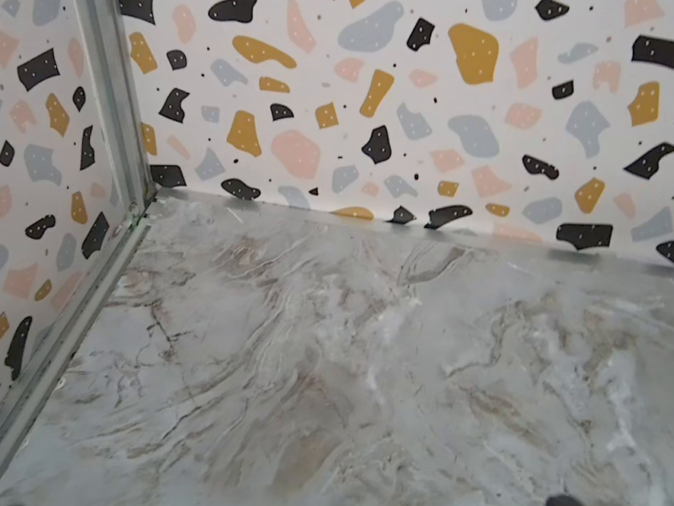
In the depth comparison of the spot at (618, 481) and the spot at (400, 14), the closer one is the spot at (618, 481).
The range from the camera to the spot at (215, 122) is 568 millimetres.
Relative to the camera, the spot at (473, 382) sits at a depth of 457 millimetres.
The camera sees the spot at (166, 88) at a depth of 547 millimetres.
